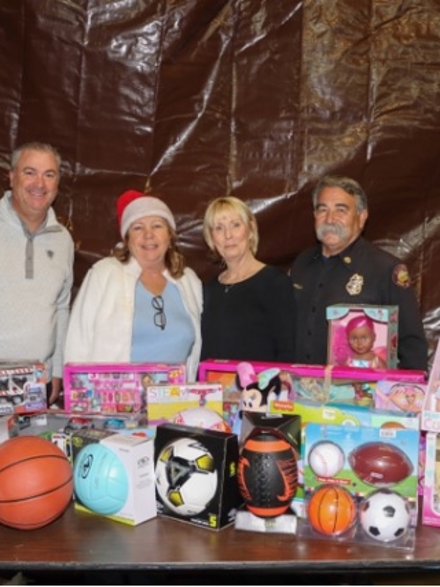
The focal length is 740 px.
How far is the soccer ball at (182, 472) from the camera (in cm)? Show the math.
Edges: (186, 437), (186, 517)
True size ≈ 26.6 cm
Size in the image = 517 − 437 = 80 px
Distance = focal length × true size / size in the image = 740 × 26.6 / 80 = 246.1 cm
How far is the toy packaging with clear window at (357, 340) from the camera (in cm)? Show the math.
Edges: (328, 336), (398, 336)
True size ≈ 30.0 cm
Size in the image = 398 − 328 = 70 px
Distance = focal length × true size / size in the image = 740 × 30.0 / 70 = 317.1 cm
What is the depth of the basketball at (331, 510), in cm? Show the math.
Edges: (331, 484), (331, 536)
True size ≈ 17.1 cm
Size in the image = 536 − 484 = 52 px
Distance = focal length × true size / size in the image = 740 × 17.1 / 52 = 243.3 cm
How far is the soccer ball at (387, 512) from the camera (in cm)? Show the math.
Edges: (384, 489), (384, 542)
True size ≈ 16.9 cm
Size in the image = 542 − 489 = 53 px
Distance = focal length × true size / size in the image = 740 × 16.9 / 53 = 236.0 cm
